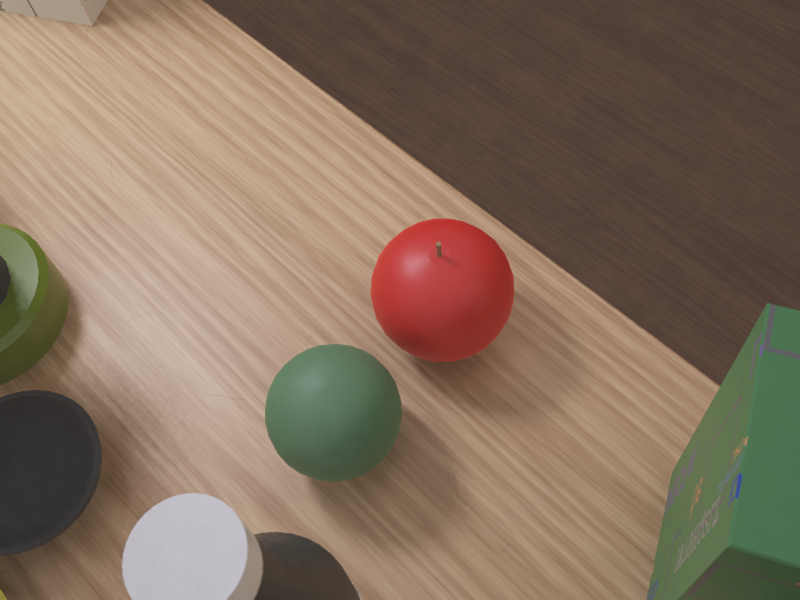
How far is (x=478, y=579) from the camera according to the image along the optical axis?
430 mm

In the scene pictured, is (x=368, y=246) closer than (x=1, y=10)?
Yes

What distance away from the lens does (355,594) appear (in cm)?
29.8

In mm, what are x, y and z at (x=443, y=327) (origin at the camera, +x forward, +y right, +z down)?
(438, 21, 13)

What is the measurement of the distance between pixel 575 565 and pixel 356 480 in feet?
0.376

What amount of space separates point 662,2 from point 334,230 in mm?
1110

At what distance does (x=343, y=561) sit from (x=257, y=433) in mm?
82

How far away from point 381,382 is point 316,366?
0.031m

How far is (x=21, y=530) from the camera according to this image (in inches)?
17.91

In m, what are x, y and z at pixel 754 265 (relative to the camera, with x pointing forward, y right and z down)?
(1.203, 0.471, -0.046)

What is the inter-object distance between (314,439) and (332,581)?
0.128 metres

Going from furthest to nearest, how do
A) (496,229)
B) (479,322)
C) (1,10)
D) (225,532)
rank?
1. (1,10)
2. (496,229)
3. (479,322)
4. (225,532)

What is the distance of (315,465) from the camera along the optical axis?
16.44 inches

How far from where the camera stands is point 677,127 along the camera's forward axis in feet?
4.345

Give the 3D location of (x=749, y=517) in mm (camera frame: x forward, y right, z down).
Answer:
(263, 102, 63)

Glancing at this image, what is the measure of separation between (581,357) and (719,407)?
140 mm

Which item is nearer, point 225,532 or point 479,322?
point 225,532

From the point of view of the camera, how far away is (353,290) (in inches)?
20.21

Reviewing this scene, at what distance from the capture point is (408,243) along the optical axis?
1.471ft

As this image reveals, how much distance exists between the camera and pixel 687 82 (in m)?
1.364

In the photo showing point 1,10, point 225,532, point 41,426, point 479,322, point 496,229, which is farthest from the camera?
point 1,10

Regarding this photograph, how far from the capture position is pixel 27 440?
0.479 metres

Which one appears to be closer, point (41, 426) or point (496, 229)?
point (41, 426)
